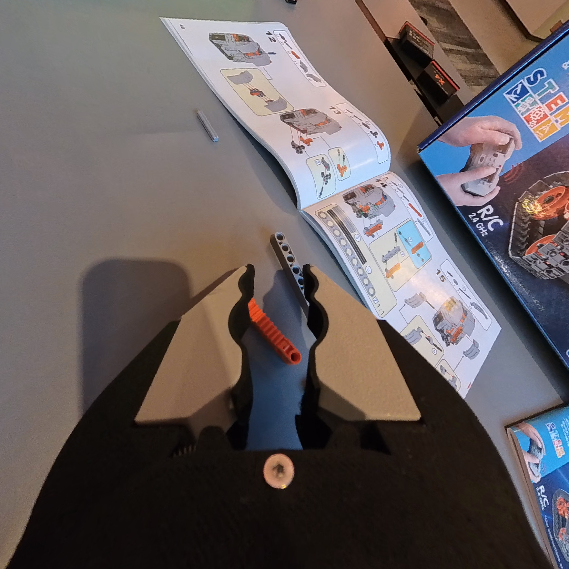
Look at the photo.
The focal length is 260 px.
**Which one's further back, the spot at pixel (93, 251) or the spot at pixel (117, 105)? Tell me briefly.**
That's the spot at pixel (117, 105).

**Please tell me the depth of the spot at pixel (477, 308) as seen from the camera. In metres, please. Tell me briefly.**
The spot at pixel (477, 308) sits about 0.239 m away.

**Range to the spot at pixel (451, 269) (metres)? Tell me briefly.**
The spot at pixel (451, 269) sits about 0.243 m away.

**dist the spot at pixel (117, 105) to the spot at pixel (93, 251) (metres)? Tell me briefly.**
Roughly 0.099 m in a straight line.

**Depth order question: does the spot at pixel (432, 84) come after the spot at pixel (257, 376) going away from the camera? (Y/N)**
Y.

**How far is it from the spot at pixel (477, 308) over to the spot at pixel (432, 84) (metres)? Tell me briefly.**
0.322 m

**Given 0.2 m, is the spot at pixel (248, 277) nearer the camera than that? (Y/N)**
Y.

